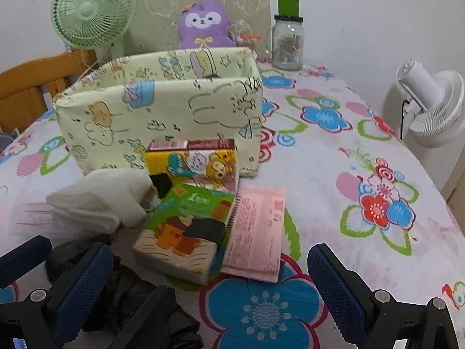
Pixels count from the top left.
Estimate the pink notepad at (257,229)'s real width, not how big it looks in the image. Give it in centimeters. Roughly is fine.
I'd say 4 centimeters.
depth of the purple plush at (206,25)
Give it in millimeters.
493 millimeters.
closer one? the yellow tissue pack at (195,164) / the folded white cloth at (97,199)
That's the folded white cloth.
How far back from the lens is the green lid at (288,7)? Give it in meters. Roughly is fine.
Looks like 0.42 meters.
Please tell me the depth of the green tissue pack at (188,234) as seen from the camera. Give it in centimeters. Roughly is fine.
Maybe 15 centimeters.
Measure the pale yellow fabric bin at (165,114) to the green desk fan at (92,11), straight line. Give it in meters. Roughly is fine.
It comes to 0.42 meters.
